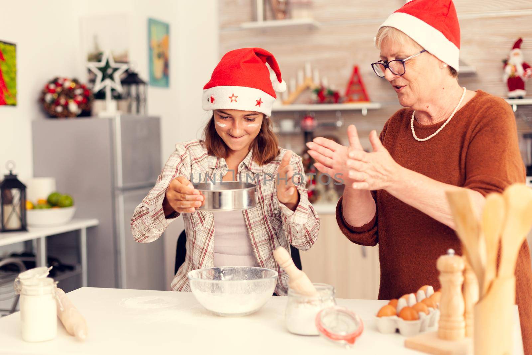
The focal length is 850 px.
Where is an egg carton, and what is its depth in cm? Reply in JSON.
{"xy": [407, 324], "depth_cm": 179.0}
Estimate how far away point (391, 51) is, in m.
2.214
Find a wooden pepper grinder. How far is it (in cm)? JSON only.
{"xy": [451, 297], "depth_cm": 170.7}
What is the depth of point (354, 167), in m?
1.937
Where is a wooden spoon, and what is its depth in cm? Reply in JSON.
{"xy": [468, 231], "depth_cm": 157.4}
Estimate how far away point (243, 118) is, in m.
2.450
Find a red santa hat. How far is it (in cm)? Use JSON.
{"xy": [244, 82], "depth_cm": 243.5}
